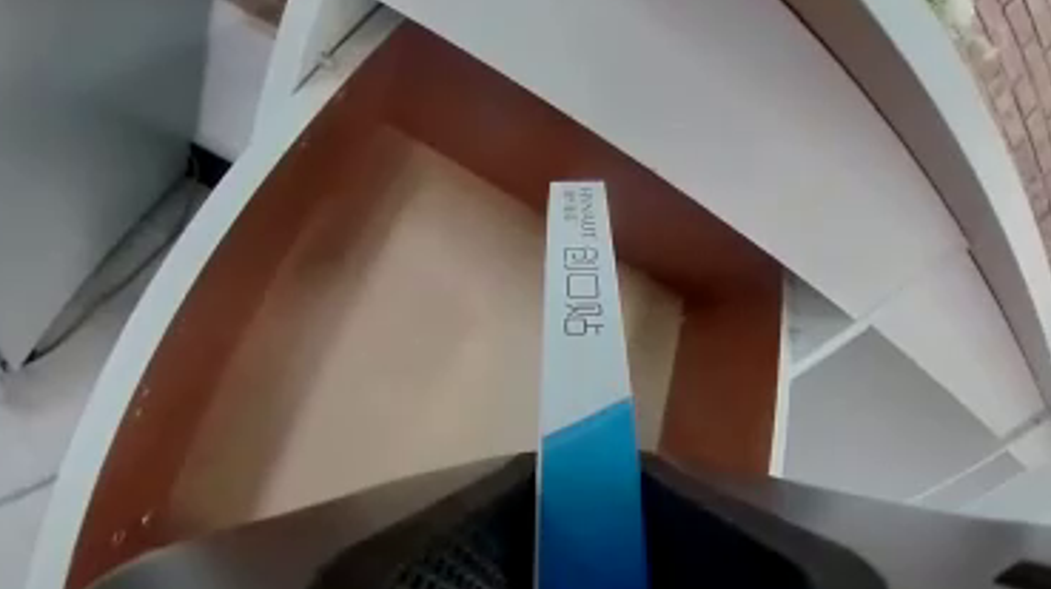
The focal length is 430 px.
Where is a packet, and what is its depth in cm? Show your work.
Position in the image: (588, 374)
Endpoints: (542, 406), (633, 406)
Size in the image = 633 - 542 = 91 px
True size ≈ 2.2 cm
Depth = focal length · true size / size in the image = 430 · 2.2 / 91 = 10.4 cm
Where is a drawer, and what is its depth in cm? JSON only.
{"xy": [343, 345], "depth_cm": 20.4}
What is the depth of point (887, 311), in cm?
22.1
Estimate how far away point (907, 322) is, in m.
0.231
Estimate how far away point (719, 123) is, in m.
0.144
